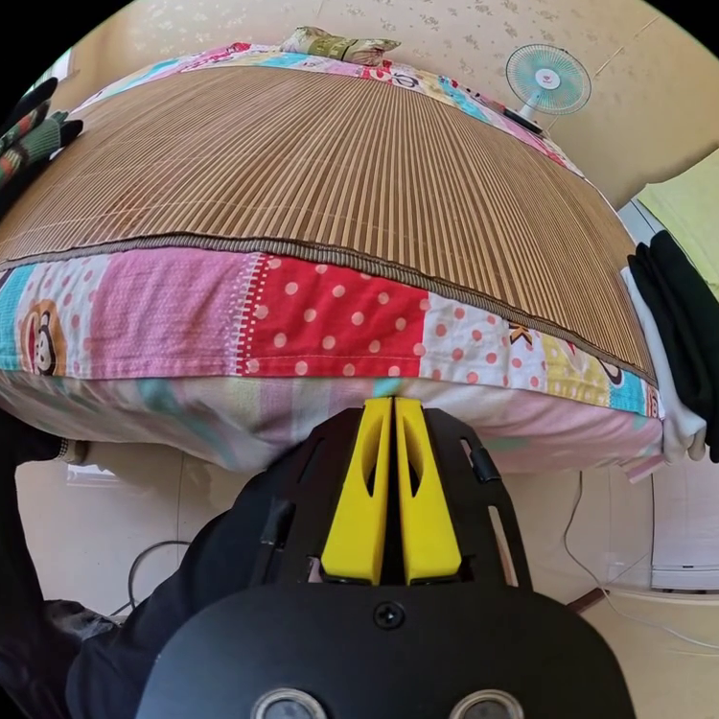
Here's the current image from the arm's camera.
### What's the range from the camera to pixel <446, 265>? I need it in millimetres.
235 millimetres

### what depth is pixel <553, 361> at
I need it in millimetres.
221 millimetres

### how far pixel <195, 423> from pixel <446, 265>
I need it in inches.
10.3 inches

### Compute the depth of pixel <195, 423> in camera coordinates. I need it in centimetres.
20.9 centimetres

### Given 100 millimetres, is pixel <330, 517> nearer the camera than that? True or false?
True

